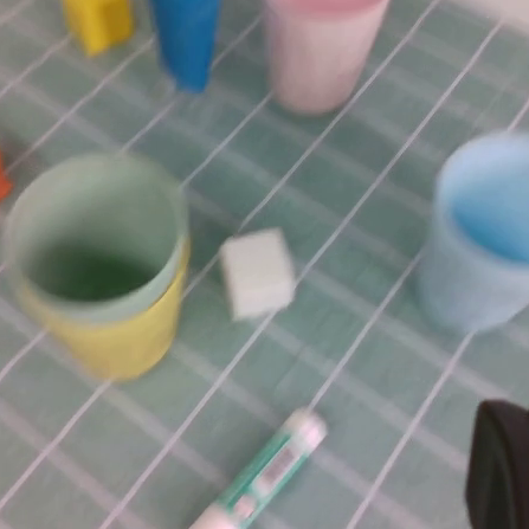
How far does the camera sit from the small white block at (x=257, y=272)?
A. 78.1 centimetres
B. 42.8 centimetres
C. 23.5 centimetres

B.

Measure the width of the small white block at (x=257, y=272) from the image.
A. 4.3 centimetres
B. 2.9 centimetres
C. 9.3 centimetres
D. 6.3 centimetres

A.

